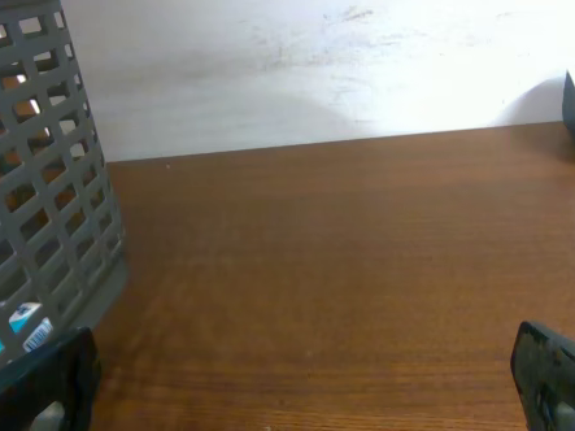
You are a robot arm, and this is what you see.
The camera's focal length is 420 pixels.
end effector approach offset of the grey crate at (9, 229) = 0.152 metres
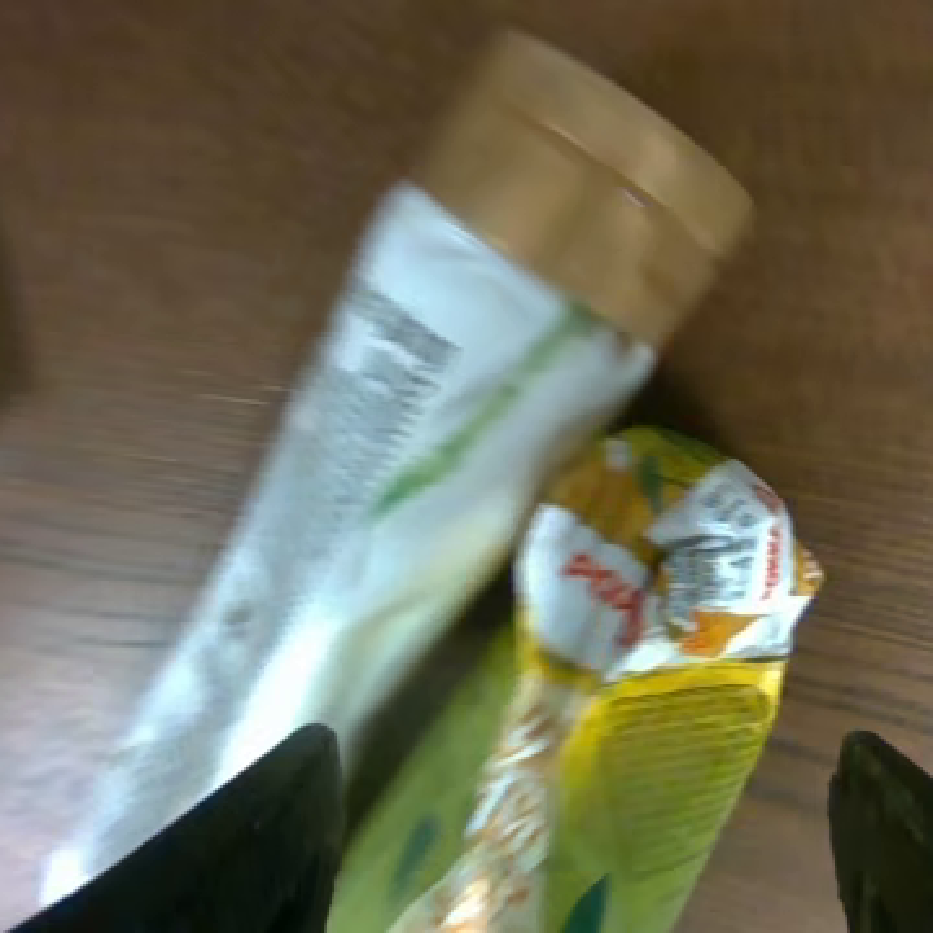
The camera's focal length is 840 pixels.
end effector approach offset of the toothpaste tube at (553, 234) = 0.043 metres
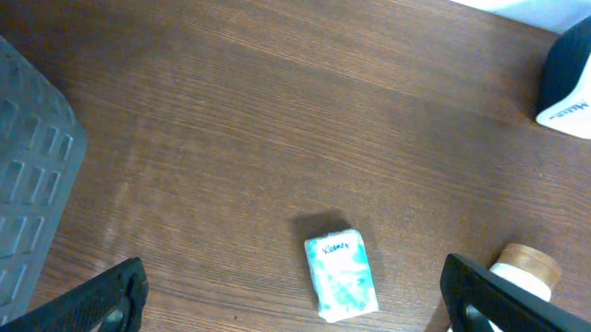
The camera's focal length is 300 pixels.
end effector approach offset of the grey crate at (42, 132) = 0.131 metres
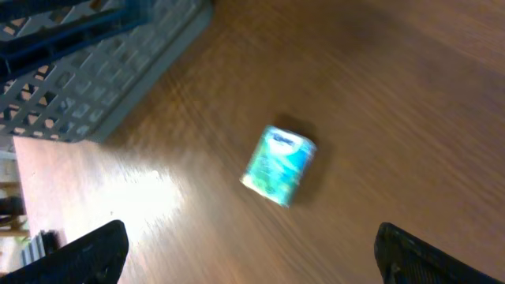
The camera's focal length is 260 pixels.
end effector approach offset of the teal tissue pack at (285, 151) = 0.178 metres
